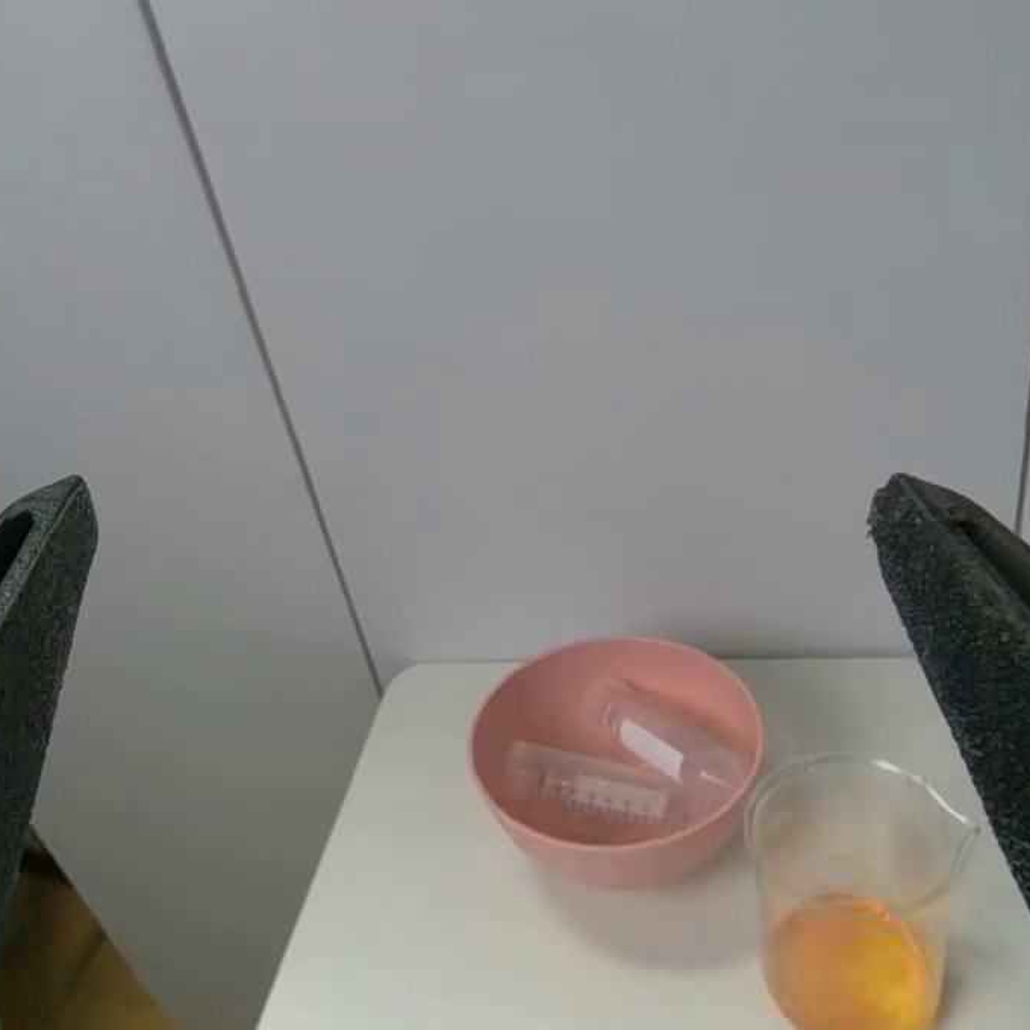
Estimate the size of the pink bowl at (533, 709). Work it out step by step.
True span ≈ 15.0 cm
Edge pixels: (471, 763), (759, 763)
Span in the image = 759 − 471 = 288 px
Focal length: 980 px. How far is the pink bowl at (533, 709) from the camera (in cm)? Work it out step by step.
Depth = focal length × true span ÷ span in the image = 980 × 15.0 ÷ 288 = 51.0 cm
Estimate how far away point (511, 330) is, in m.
0.53
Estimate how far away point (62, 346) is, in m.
0.60
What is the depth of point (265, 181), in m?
0.51
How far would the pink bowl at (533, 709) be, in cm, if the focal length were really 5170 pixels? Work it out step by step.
Depth = focal length × true span ÷ span in the image = 5170 × 15.0 ÷ 288 = 269.3 cm
